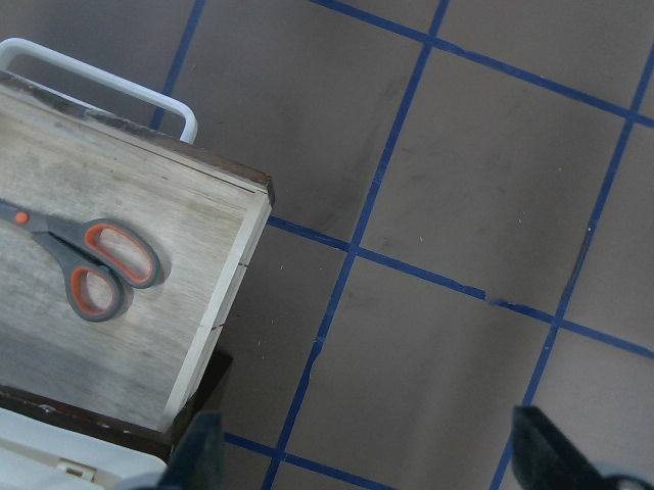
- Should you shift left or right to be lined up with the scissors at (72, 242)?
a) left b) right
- a
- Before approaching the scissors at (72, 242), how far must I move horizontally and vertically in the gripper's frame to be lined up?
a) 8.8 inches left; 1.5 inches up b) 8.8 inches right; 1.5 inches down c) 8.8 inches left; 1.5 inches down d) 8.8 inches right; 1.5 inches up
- a
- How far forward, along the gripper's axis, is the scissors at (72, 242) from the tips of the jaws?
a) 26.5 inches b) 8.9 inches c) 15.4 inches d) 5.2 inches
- b
